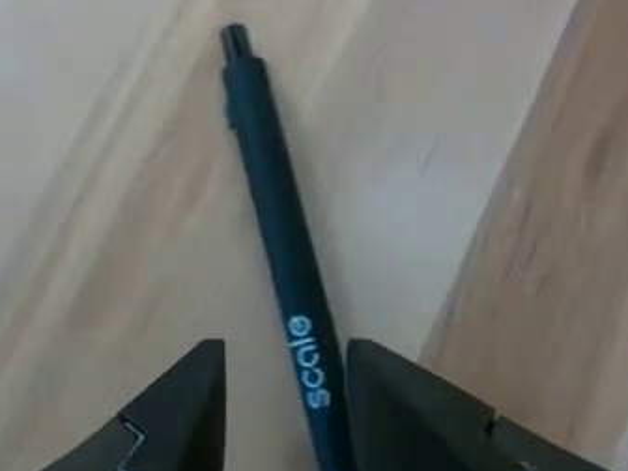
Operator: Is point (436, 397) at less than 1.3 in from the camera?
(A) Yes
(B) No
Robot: (B) No
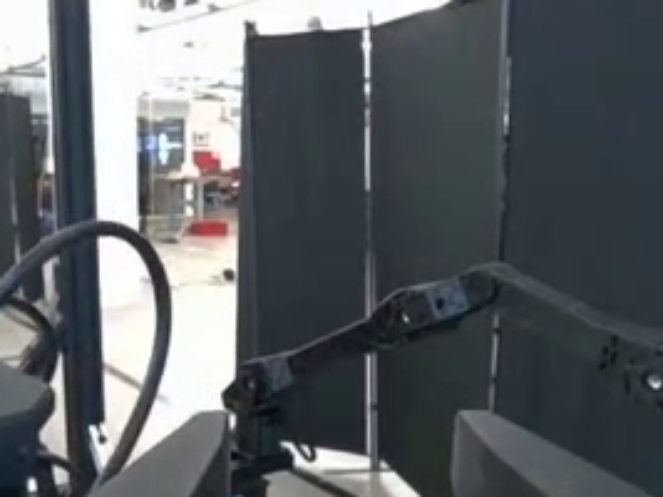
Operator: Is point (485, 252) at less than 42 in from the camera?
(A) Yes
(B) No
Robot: (B) No
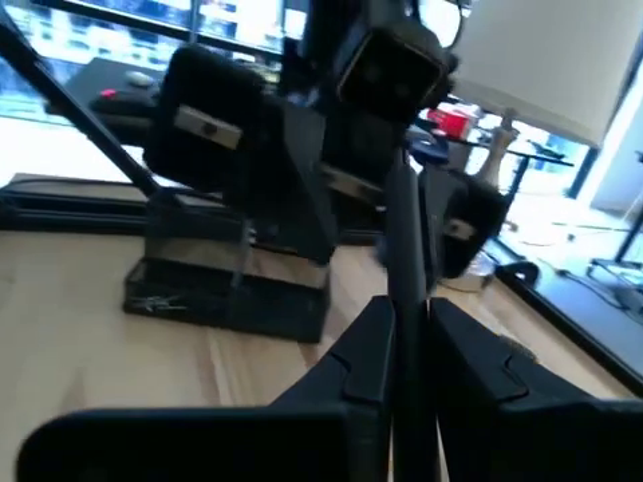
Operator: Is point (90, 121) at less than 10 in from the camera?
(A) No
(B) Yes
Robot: (A) No
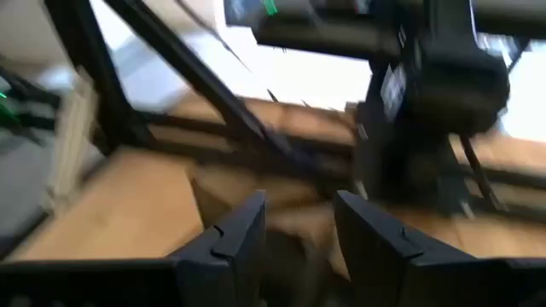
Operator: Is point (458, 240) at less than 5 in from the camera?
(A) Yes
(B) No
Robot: (B) No
